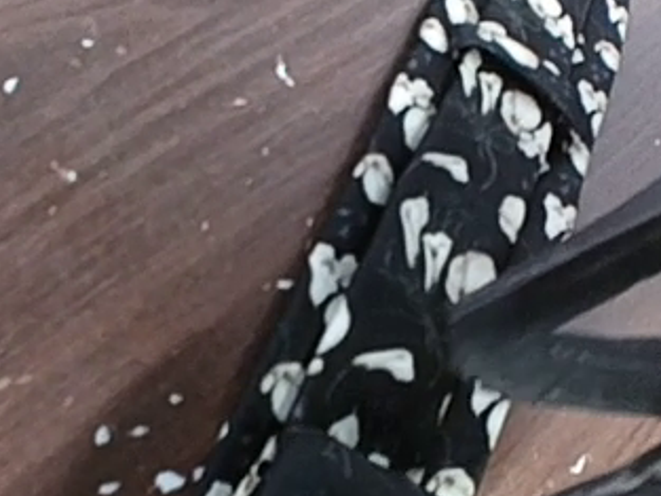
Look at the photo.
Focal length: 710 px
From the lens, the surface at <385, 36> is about 19.6 centimetres away.
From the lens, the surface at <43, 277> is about 13.2 centimetres away.
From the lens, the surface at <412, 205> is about 16.5 centimetres away.
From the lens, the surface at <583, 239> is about 10.8 centimetres away.
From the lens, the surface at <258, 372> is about 14.4 centimetres away.
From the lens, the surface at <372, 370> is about 14.4 centimetres away.
